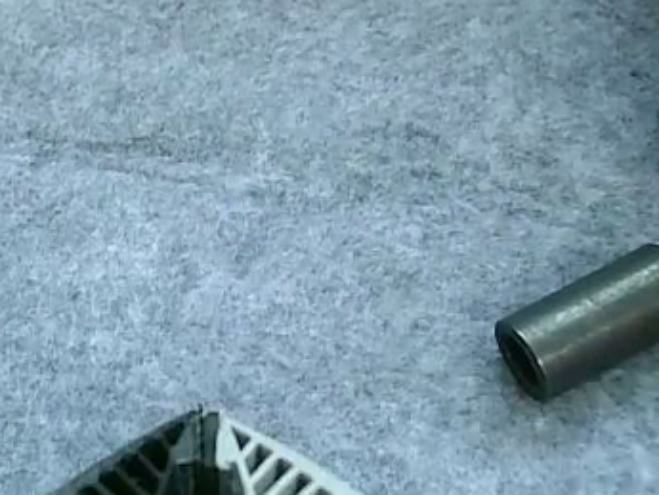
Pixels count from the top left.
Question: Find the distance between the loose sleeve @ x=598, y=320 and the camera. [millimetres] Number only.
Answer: 163

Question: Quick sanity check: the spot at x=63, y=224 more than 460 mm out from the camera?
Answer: No

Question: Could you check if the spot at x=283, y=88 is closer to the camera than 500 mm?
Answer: Yes

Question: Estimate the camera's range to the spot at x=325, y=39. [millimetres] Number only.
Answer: 222

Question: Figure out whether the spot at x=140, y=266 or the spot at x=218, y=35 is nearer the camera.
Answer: spot at x=140, y=266

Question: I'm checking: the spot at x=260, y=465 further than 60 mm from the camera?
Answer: Yes

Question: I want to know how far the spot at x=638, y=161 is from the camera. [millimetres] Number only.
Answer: 196

